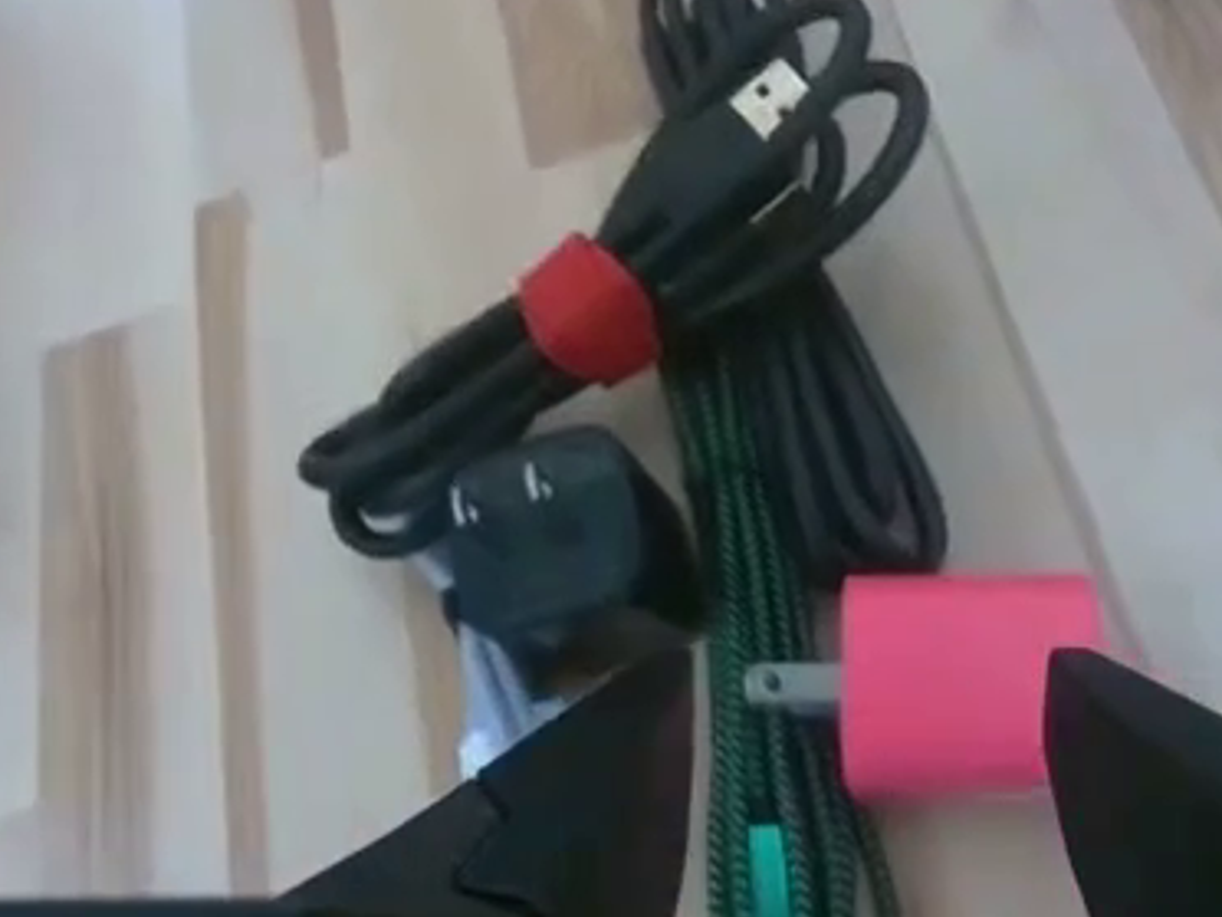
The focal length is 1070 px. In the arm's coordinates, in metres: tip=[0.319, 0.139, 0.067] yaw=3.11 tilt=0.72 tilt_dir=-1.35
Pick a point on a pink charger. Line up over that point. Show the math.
Pink charger: at (954, 639)
Spot straight below the gripper: (917, 743)
Error right in the picture: about 0.006 m
Error up in the picture: about 0.015 m
Picture right, in the arm's axes = (cos(yaw), sin(yaw)) = (cos(3.11), sin(3.11)) = (-1.000, 0.032)
Picture up, in the arm's axes = (-sin(yaw), cos(yaw)) = (-0.032, -1.000)
Move = error right * picture right + error up * picture up = 0.006 * (-1.000, 0.032) + 0.015 * (-0.032, -1.000) = (-0.006, -0.015) m
Target = tip + move = (0.319, 0.139) + (-0.006, -0.015) = (0.313, 0.124) m
Distance to move = sqrt((-0.006)^2 + (-0.015)^2) = 0.016 m
Lined up before moving (within 0.02 m)? 0.016 < 0.02, so yes
